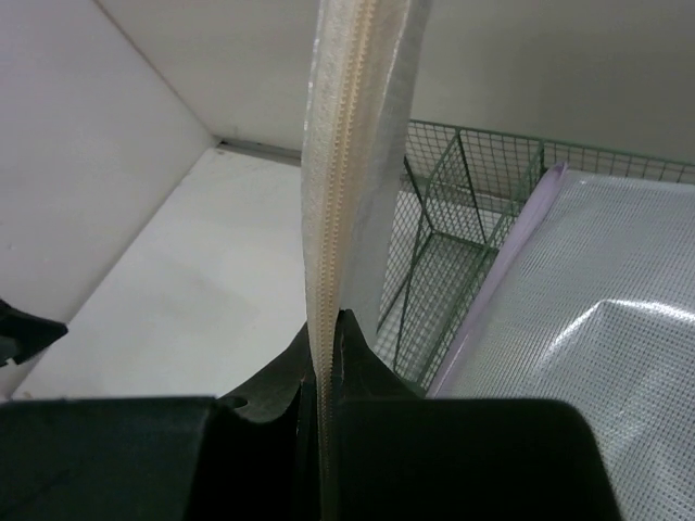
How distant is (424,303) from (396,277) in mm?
67

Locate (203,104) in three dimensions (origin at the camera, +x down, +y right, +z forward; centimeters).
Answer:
(-36.2, -33.2, 97.2)

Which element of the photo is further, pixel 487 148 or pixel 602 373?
pixel 487 148

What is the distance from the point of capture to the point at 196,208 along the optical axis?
0.967m

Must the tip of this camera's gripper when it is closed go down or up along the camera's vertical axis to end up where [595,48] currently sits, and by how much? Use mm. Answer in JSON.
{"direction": "up", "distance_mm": 238}

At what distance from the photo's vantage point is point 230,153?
1.033 meters

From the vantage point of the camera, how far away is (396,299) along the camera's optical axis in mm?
662

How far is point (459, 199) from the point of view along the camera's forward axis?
28.21 inches

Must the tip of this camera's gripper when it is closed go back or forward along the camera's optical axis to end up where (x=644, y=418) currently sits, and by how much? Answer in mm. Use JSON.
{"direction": "forward", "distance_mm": 140}

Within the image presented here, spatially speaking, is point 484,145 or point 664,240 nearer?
point 664,240

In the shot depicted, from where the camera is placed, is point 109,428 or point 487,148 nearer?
point 109,428

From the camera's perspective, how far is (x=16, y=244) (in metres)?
0.828

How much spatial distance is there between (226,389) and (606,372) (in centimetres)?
55.5

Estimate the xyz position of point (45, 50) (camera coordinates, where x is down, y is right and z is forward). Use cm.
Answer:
(-38.8, -55.3, 77.1)

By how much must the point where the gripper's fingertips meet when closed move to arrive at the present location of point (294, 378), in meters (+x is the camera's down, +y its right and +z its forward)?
(0.004, -0.006, -0.061)

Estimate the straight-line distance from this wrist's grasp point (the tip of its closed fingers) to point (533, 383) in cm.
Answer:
24.4

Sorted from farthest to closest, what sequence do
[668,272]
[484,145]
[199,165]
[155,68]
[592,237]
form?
[199,165], [155,68], [484,145], [592,237], [668,272]

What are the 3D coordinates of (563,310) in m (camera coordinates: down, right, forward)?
(0.039, 0.174, 0.348)

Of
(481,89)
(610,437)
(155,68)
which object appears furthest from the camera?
(155,68)

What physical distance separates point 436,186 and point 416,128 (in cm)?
11.7

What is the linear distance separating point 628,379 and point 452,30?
0.410 m

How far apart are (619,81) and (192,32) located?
679 millimetres

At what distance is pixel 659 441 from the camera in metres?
0.278

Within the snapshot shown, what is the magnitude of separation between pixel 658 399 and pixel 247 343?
58.1cm

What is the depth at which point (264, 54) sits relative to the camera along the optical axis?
71.0 centimetres

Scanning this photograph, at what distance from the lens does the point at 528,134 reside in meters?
0.564

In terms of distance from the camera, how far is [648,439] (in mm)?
282
